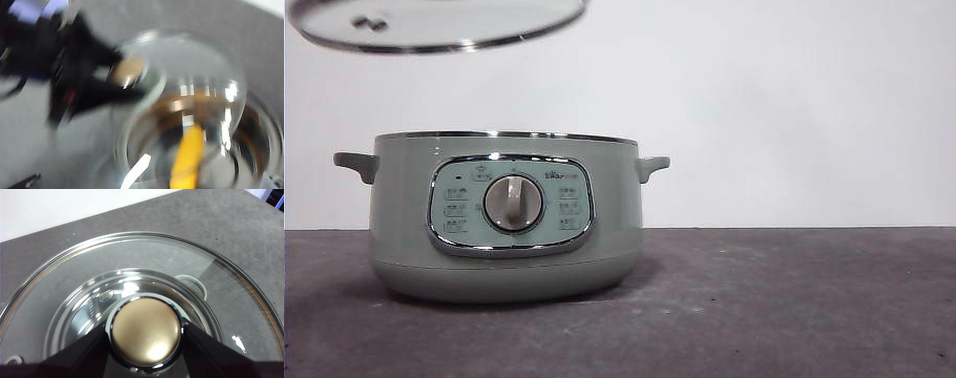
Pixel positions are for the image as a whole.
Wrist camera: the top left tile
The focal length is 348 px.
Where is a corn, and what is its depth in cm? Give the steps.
Position in the image: (187, 162)
Edge pixels: (175, 160), (200, 165)
Apparent span = √((200 - 175)² + (165 - 160)²) = 25 px
Real span ≈ 3.9 cm
Distance from the camera = focal length · real span / apparent span = 348 · 3.9 / 25 = 54.3 cm
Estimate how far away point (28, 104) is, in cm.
73.6
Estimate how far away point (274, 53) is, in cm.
75.4
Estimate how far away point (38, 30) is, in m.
0.380
